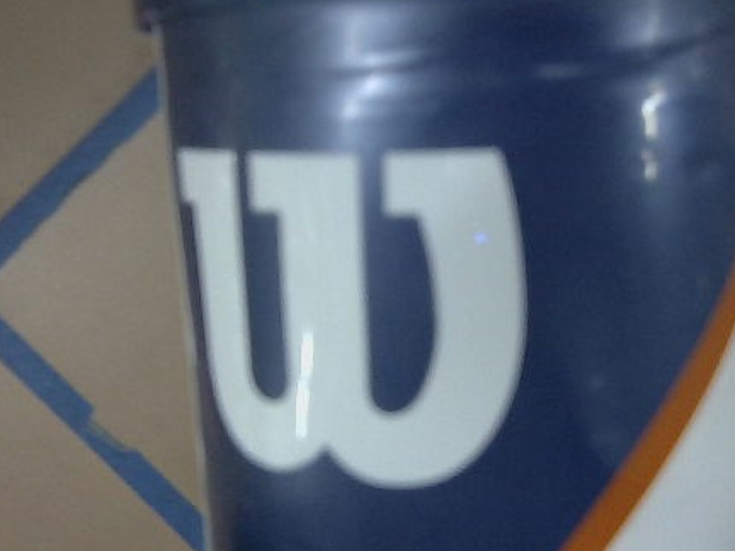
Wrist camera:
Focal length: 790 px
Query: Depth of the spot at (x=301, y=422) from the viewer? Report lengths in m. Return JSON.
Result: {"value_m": 0.096}
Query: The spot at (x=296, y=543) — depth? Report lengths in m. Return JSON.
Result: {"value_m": 0.098}
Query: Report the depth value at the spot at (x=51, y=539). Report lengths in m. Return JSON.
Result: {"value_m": 0.253}
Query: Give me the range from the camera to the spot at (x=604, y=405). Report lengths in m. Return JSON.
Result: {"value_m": 0.091}
